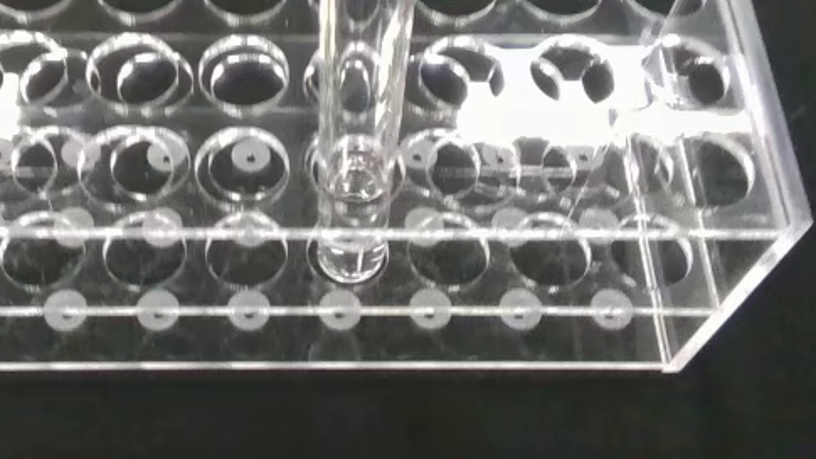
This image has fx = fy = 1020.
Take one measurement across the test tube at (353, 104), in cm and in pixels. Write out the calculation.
Real size ≈ 1.6 cm
Edge pixels: (320, 101), (400, 110)
Size in the image = √((400 - 320)² + (110 - 101)²) = 81 px
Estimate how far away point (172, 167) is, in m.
0.226
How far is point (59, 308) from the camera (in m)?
0.234
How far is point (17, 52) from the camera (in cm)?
22.9
